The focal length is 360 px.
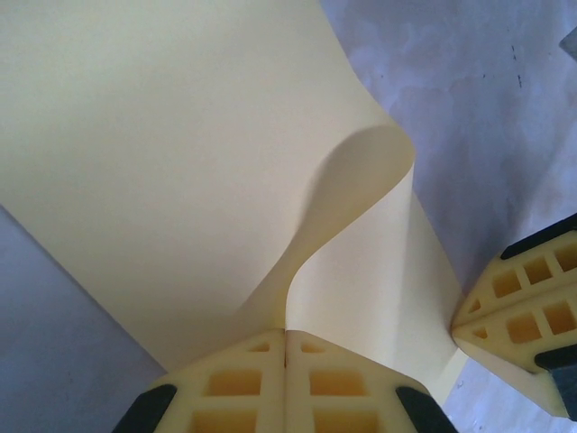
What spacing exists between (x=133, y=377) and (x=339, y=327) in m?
0.06

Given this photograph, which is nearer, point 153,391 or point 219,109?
point 153,391

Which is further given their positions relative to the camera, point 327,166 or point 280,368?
point 327,166

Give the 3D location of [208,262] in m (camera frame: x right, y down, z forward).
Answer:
(-0.018, 0.011, 0.089)

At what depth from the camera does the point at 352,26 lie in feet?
0.38

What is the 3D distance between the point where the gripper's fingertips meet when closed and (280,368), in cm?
2.4

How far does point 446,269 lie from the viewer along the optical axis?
143 millimetres

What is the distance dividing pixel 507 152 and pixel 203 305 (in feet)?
0.53

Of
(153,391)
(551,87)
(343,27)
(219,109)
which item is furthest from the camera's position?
(551,87)

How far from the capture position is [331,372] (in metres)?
0.07

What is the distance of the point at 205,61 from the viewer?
0.290 feet

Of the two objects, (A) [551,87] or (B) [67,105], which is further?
(A) [551,87]

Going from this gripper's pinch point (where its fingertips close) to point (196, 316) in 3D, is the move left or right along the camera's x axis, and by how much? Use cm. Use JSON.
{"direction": "left", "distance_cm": 2.2}

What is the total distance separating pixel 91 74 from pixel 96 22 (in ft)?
0.04

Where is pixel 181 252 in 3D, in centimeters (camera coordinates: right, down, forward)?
(-2.4, 0.8, 8.5)

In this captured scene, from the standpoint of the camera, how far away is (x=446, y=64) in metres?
0.14

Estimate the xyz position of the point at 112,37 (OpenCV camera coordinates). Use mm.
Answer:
(-37, -40, 77)

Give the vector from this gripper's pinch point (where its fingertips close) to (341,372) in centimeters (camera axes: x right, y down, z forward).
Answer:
(1.1, -0.4, -2.3)

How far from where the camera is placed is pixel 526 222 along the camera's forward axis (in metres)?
0.18

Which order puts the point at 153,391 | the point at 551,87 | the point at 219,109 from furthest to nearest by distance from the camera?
the point at 551,87 > the point at 219,109 > the point at 153,391

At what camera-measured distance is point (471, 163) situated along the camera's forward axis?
0.500ft

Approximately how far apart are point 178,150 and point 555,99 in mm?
218

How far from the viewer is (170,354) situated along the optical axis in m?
0.08

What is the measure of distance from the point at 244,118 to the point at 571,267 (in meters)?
0.12

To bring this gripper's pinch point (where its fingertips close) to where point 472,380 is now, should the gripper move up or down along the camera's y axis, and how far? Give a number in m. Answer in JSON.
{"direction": "down", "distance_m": 0.036}

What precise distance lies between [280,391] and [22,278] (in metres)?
0.06

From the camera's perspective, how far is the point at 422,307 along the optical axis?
0.13 m
